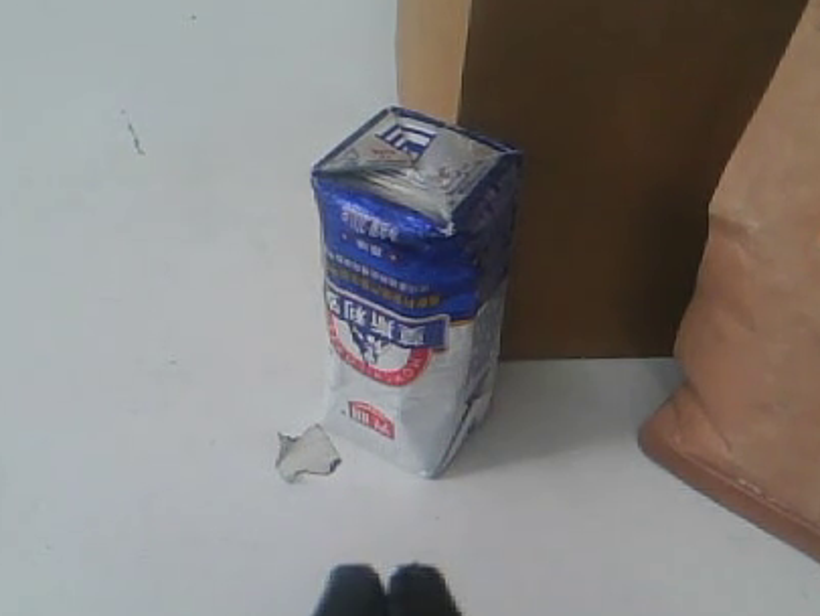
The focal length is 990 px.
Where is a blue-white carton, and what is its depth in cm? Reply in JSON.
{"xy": [412, 286], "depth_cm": 26.2}
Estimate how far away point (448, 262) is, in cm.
25.7
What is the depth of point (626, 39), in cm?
27.2
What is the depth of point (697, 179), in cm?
30.7
